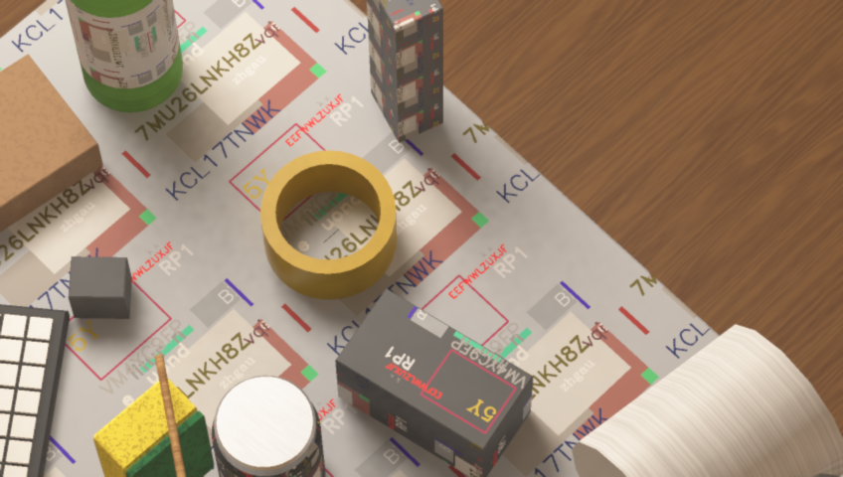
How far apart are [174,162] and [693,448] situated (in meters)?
0.678

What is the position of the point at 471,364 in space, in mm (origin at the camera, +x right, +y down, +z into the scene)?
(35, 88, 2095)

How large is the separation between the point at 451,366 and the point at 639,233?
1171 mm

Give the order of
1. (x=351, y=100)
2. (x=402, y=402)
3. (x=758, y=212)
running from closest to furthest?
(x=402, y=402) → (x=351, y=100) → (x=758, y=212)

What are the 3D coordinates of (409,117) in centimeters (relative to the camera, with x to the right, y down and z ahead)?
(-0.9, -8.9, 221.3)

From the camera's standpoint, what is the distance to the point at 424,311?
6.928 ft

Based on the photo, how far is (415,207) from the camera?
2223mm

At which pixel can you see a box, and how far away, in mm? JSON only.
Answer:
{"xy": [407, 64], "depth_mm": 2134}

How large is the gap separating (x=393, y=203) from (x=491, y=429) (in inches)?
7.76

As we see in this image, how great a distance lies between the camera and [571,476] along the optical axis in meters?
2.137

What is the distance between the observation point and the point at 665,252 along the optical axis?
323.2cm

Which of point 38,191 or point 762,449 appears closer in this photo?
point 762,449

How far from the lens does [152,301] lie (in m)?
2.193

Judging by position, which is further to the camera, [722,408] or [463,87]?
[463,87]

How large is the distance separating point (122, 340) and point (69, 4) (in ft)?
0.809

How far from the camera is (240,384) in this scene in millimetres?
2045

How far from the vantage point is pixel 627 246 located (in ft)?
10.614

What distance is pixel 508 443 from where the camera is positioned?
214.3 centimetres
